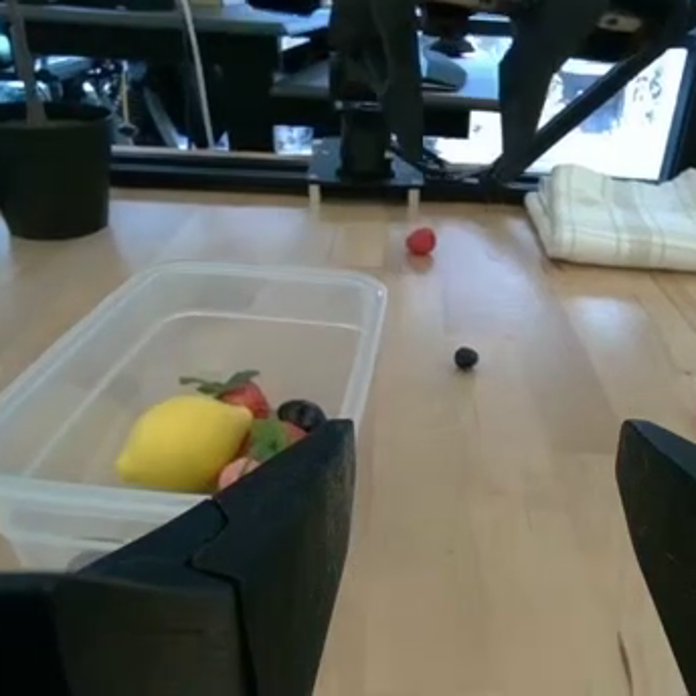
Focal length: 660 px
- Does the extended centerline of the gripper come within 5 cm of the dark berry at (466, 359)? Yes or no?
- No.
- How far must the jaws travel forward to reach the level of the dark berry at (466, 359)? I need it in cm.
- About 29.1 cm.
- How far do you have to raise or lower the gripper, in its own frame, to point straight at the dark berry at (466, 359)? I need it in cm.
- Down 10.0 cm.
